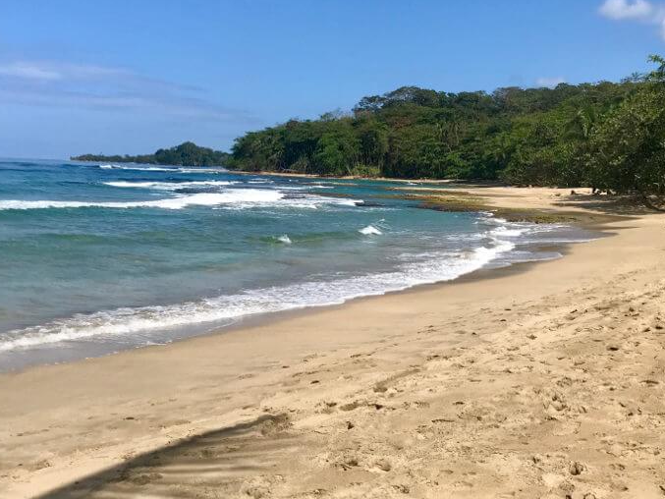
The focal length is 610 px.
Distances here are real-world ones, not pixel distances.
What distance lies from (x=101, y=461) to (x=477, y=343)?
4.32 meters

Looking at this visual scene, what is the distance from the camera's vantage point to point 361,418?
4.53 meters

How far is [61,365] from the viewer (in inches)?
273

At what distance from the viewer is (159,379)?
6400mm

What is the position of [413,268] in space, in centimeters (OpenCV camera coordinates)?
(192, 45, 1474)

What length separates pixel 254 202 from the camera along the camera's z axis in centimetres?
3804

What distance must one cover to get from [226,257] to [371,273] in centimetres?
404

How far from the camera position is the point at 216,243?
60.4ft

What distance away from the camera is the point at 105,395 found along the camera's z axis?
591 centimetres

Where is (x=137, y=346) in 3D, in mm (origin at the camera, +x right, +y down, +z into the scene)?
(-2533, 1245, 7874)

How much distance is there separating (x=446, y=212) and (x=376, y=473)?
1174 inches

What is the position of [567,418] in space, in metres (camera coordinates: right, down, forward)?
(1.58, 1.14, 4.26)

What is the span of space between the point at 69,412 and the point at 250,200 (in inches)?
1378

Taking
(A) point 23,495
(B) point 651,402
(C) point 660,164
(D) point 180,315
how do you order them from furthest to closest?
(C) point 660,164 → (D) point 180,315 → (B) point 651,402 → (A) point 23,495

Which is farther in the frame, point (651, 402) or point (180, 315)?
point (180, 315)

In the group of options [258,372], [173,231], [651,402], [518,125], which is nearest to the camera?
[651,402]

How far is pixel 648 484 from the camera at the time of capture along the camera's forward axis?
3296 mm

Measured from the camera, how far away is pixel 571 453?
12.2 ft

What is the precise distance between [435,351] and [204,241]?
42.6ft

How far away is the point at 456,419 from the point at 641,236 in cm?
1847

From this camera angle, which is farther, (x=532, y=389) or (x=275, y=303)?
(x=275, y=303)

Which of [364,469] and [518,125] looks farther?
[518,125]

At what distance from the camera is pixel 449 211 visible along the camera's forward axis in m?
33.2
